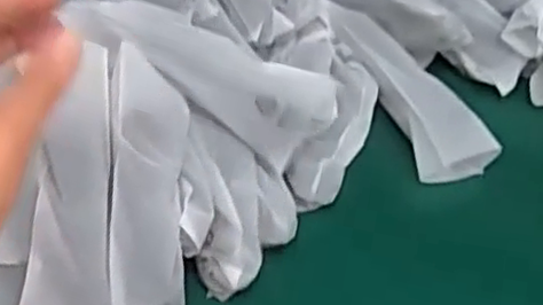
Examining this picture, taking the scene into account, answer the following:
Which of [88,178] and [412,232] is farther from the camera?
[412,232]

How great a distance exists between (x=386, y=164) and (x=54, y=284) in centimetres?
22.6

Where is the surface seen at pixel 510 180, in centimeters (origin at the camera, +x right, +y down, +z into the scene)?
(15.3, 1.7, 53.2)

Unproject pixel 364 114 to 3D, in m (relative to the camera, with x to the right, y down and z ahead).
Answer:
(0.058, -0.025, 0.506)

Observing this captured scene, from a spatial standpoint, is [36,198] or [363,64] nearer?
[36,198]

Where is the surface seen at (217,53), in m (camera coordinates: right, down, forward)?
(-0.030, -0.056, 0.432)

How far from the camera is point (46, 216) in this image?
1.298ft

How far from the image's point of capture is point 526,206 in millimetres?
533

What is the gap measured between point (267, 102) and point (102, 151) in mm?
96

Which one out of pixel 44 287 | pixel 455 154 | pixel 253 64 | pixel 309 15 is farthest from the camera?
pixel 309 15

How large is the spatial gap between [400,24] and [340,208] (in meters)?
0.13

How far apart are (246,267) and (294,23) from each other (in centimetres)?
19.2

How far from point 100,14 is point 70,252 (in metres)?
0.14

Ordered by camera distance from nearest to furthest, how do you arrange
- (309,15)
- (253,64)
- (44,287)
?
(44,287), (253,64), (309,15)

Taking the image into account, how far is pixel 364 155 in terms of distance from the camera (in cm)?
50.4

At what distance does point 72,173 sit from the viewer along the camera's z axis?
0.40m

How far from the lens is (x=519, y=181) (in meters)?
0.53

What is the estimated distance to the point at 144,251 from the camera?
404 millimetres

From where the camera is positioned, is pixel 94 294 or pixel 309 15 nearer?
pixel 94 294

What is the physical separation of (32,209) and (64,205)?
0.056ft

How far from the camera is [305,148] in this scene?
0.48 m

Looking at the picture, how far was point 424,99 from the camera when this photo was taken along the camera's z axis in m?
0.51

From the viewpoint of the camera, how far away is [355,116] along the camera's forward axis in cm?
50.1
